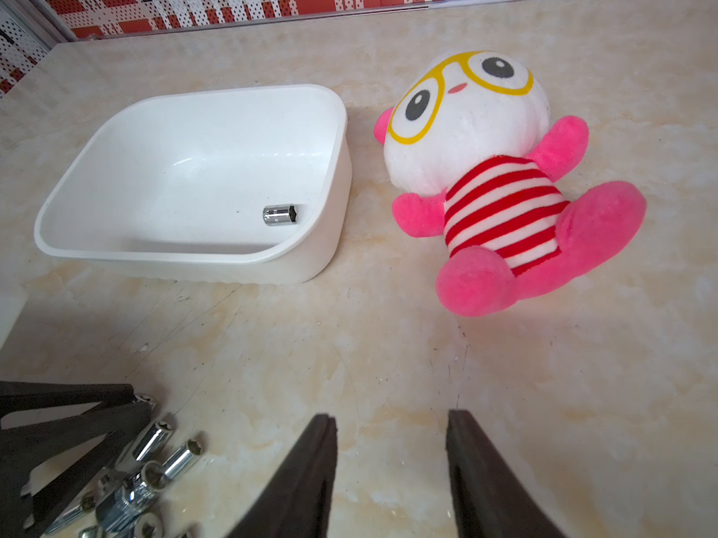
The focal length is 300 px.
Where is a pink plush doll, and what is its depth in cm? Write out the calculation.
Location: (475, 159)
Edges: (438, 63), (562, 285)
Span in pixels = √((562 − 438)² + (285 − 63)²) = 254 px
Actual span ≈ 16.5 cm
Distance from the camera = focal length × actual span / span in pixels = 300 × 16.5 / 254 = 19.5 cm
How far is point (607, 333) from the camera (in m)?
0.20
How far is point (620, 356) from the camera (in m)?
0.20
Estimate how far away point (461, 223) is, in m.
0.19
